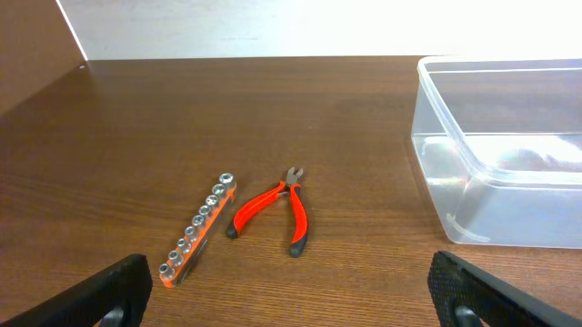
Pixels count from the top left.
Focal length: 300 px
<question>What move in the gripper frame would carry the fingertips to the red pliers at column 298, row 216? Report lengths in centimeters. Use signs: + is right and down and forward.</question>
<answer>[1, 10, 16]</answer>
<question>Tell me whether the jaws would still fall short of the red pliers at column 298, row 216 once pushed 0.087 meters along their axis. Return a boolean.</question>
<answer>True</answer>
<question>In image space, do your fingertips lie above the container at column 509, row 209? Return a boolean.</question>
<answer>False</answer>
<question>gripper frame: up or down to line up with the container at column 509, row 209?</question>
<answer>down</answer>
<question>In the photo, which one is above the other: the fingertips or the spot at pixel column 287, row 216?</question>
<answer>The spot at pixel column 287, row 216</answer>
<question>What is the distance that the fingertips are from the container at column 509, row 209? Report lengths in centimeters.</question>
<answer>20</answer>
